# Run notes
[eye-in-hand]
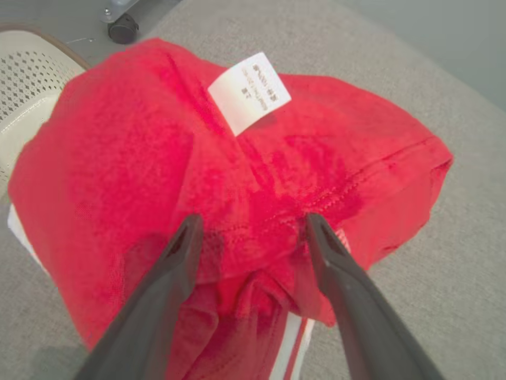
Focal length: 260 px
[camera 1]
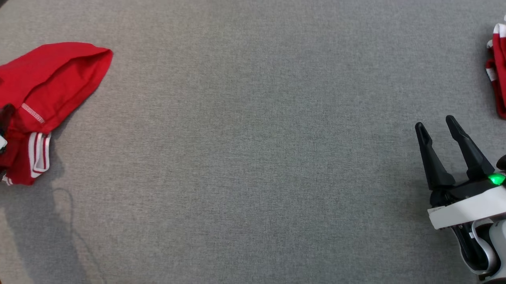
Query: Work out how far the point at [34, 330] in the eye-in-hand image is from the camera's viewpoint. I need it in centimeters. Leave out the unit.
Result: 14.2
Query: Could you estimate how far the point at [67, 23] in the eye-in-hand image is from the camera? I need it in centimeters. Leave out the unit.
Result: 62.3
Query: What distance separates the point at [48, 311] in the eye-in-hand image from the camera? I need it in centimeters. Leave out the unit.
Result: 14.4
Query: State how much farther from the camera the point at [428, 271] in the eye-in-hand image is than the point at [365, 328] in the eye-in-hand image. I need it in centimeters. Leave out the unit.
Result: 10.5
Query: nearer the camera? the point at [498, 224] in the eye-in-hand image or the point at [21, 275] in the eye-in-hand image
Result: point at [21, 275] in the eye-in-hand image
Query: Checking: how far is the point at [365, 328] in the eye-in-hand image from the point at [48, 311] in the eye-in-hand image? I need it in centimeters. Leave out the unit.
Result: 16.7
